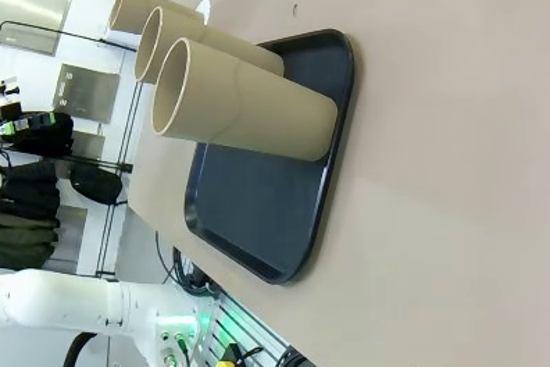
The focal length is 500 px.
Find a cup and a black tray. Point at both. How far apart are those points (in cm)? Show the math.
Cup: pixel (214, 98), depth ≈ 38.8 cm
Black tray: pixel (254, 203), depth ≈ 58.9 cm
Gap across the image ≈ 7.4 cm
Depth gap = 58.9 - 38.8 = 20.1 cm
Straight-line distance = √(gap across the image² + depth gap²) = √(7.4² + 20.1²) = 21.4 cm
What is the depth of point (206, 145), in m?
0.74
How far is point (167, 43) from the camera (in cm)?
48.0
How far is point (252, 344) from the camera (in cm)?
84.3
